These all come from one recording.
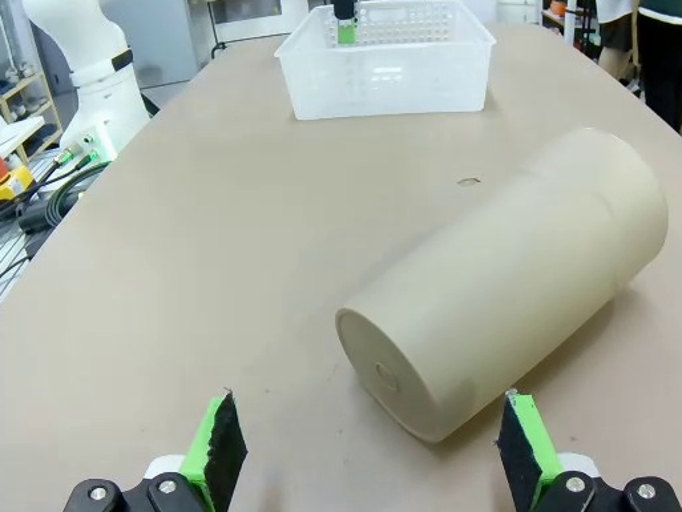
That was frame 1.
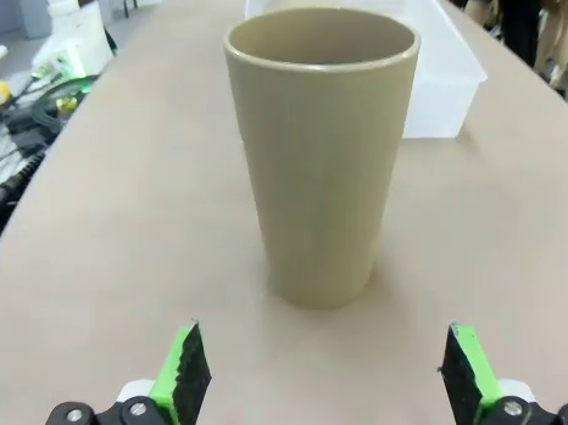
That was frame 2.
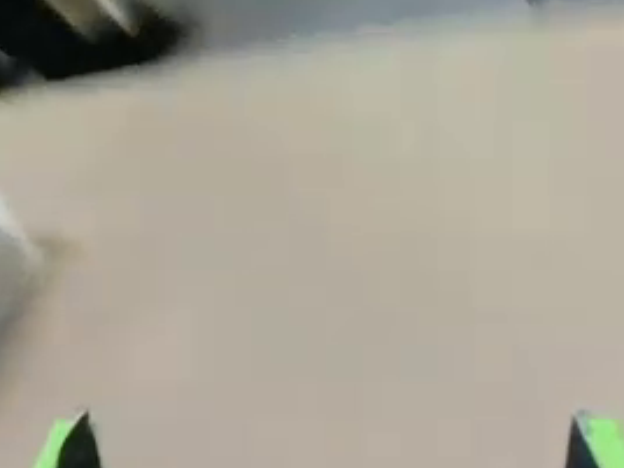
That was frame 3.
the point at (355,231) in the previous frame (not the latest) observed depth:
0.217 meters
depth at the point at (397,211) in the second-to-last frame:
0.323 meters
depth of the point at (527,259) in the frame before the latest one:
0.277 meters
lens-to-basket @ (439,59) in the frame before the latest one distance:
0.431 meters
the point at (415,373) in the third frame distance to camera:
0.360 meters
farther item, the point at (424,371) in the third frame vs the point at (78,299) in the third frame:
the point at (78,299) in the third frame
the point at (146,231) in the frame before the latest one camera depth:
0.321 meters
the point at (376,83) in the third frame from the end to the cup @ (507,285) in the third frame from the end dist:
0.327 meters
